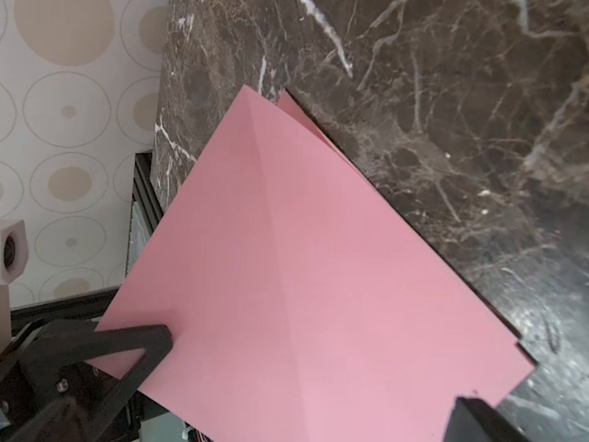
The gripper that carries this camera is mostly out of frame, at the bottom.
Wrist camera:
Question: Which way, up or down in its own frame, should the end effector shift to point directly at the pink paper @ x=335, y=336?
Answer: Down.

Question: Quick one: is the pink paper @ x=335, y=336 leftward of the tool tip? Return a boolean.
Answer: False

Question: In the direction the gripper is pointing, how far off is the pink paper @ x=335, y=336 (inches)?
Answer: 4 inches.

